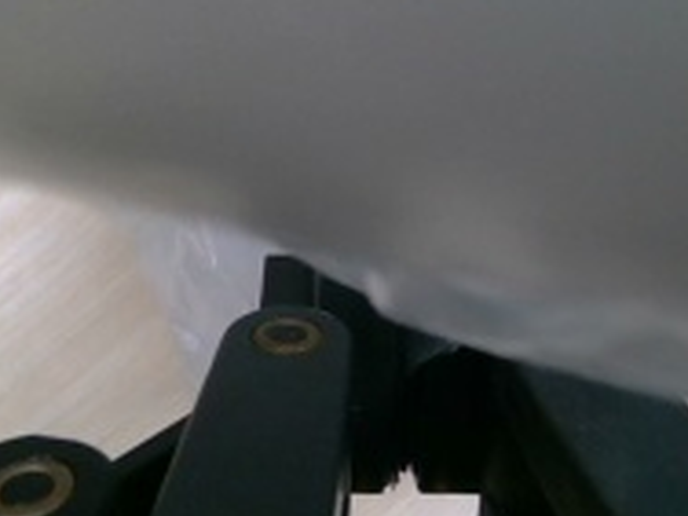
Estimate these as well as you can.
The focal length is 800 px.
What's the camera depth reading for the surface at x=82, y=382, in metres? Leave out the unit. 0.163
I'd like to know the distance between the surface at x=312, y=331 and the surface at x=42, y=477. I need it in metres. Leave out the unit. 0.028
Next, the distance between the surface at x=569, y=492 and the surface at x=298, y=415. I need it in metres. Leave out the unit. 0.022
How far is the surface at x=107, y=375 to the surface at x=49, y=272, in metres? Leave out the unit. 0.025
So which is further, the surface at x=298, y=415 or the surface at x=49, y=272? surface at x=49, y=272
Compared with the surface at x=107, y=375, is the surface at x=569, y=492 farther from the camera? no
